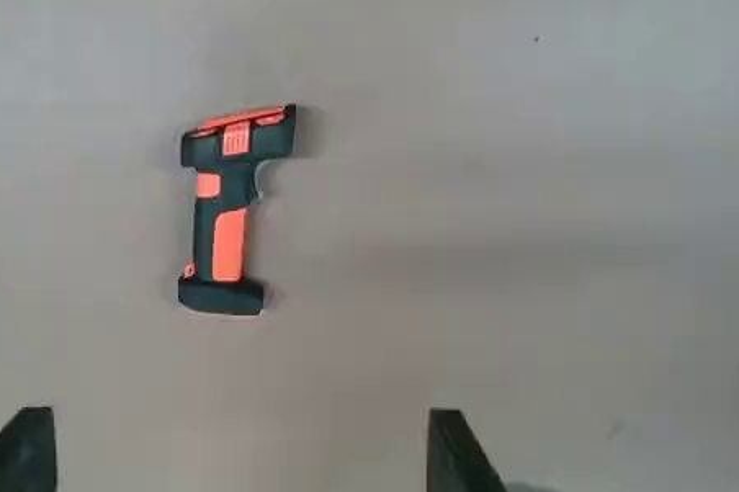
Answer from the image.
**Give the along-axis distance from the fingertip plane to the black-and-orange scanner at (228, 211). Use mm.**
396 millimeters

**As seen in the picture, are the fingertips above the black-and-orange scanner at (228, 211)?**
no

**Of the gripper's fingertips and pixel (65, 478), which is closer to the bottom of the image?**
pixel (65, 478)

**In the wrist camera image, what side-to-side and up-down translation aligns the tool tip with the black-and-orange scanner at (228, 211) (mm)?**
43 millimeters to the left, 2 millimeters up

